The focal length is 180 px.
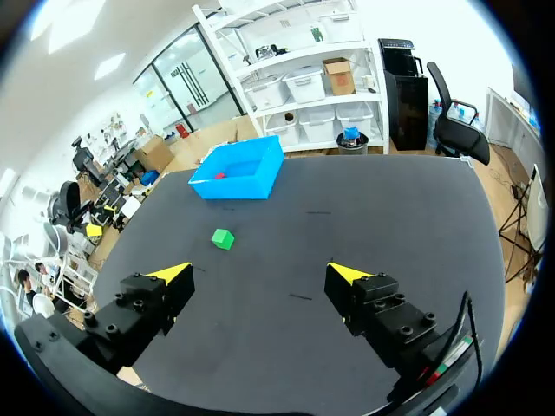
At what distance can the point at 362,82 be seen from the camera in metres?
1.06

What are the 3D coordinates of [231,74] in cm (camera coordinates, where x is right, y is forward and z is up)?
(-29.0, 122.1, 105.8)

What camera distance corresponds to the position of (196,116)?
3.73m

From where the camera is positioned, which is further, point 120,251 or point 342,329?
point 120,251

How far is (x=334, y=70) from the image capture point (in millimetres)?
956

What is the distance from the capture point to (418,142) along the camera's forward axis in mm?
1160

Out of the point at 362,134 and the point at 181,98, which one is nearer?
the point at 362,134

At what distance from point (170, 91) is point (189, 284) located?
467.3cm

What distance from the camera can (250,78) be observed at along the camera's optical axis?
1.55 meters

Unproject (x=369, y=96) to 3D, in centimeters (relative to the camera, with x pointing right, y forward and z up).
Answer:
(73.5, 100.3, 76.1)

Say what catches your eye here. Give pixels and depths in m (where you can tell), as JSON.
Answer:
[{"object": "black office chair", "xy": [453, 126]}, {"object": "green cube", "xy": [223, 238], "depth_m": 0.346}]

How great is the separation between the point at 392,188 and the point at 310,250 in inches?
8.11

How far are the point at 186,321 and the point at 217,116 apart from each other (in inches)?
161.30

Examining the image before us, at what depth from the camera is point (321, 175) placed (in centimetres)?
40.2

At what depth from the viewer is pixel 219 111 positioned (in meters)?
3.53

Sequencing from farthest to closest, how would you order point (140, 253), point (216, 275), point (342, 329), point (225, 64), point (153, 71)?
point (153, 71) > point (225, 64) > point (140, 253) > point (216, 275) > point (342, 329)

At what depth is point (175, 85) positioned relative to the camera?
3136 mm

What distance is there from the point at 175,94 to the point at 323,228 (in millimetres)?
4540
